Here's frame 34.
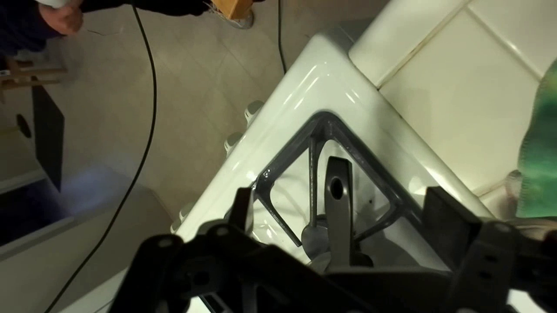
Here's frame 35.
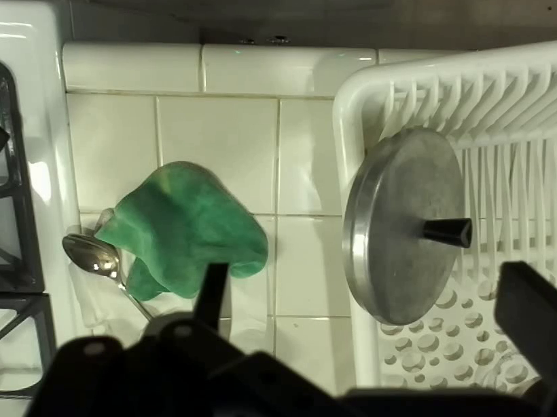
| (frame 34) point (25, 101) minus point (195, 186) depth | 4.9ft. |
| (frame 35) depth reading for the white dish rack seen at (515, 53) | 1.1ft. |
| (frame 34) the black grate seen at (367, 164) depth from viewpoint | 1.0ft. |
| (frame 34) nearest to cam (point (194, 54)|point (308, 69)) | Point (308, 69). |
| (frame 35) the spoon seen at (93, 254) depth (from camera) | 1.6ft. |
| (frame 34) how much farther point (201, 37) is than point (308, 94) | 4.4ft. |
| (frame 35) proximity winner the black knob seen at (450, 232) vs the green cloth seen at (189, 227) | The black knob. |
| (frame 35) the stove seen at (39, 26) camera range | 1.4ft. |
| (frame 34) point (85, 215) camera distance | 13.4ft. |
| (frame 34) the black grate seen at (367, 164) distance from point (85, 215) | 15.2ft. |
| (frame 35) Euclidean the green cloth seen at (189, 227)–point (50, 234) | 0.5ft. |
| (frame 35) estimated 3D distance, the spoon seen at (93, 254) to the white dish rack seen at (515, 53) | 1.3ft. |
